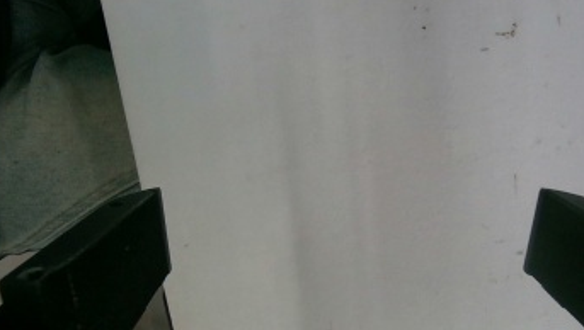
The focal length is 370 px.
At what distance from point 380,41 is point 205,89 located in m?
0.110

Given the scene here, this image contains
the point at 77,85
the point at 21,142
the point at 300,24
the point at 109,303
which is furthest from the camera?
the point at 77,85

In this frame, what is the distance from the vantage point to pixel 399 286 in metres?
0.240

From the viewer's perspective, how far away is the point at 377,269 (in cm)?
23.9

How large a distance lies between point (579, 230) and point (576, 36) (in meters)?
0.217

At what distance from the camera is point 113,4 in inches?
8.76

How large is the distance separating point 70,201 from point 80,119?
0.234 ft

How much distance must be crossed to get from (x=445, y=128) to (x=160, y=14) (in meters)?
0.186

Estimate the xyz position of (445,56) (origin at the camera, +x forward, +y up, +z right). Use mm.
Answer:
(228, 67, 95)

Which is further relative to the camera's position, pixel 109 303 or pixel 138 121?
pixel 138 121

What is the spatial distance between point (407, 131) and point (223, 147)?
0.378 ft

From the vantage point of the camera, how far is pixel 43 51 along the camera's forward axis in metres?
0.340

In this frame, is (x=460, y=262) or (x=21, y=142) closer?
(x=460, y=262)

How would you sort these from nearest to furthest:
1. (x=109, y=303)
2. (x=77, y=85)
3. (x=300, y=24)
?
1. (x=109, y=303)
2. (x=300, y=24)
3. (x=77, y=85)

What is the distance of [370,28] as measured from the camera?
0.225m

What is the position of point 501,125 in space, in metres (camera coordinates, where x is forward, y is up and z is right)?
(0.232, 0.026, 0.135)

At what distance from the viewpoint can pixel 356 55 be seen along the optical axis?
0.227 meters

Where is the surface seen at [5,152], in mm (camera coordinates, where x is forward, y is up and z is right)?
(311, 10, -231)

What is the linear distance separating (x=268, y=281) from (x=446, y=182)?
132mm

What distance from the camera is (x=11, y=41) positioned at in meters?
0.322

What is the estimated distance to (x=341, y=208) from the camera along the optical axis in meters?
0.235

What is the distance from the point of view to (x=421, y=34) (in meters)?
0.226

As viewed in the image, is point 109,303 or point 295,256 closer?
point 109,303
